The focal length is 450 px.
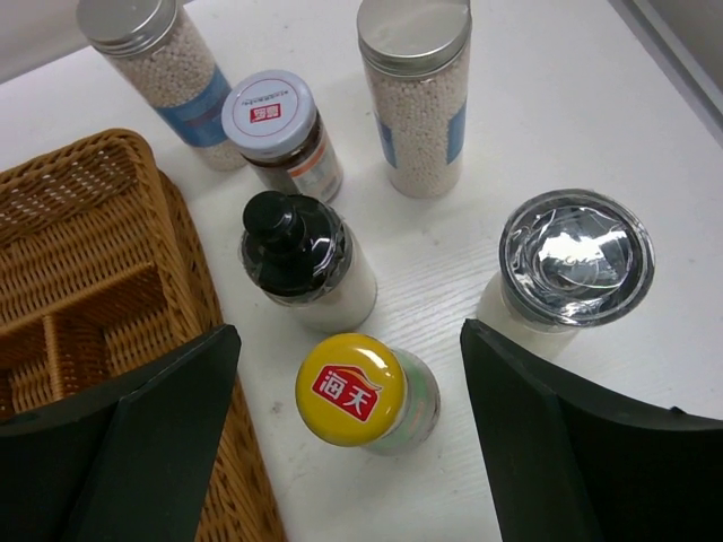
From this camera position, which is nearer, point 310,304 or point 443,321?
point 310,304

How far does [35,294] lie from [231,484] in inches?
10.26

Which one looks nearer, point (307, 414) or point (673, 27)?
point (307, 414)

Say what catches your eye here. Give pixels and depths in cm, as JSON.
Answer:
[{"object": "wicker tray", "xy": [102, 192], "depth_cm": 38.0}, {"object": "bench", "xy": [542, 113], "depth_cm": 35.6}, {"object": "yellow-capped bottle", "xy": [353, 390], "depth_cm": 12.8}]

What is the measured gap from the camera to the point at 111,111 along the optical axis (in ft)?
1.43

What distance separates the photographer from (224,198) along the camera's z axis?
381 millimetres

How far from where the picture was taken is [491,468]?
114mm

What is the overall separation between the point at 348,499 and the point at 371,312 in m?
0.13

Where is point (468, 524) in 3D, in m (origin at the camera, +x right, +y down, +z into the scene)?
(0.066, 0.158, 0.278)

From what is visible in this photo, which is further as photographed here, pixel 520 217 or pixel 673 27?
pixel 673 27

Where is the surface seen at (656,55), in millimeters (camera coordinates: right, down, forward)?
(242, -180, 361)

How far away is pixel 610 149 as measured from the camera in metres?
0.34

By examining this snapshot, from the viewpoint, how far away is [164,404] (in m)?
0.09

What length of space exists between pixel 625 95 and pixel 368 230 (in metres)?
0.23

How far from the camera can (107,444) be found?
74mm

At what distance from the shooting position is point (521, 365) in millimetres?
99

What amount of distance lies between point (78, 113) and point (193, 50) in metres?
0.24

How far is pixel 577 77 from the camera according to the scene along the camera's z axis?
36.1cm
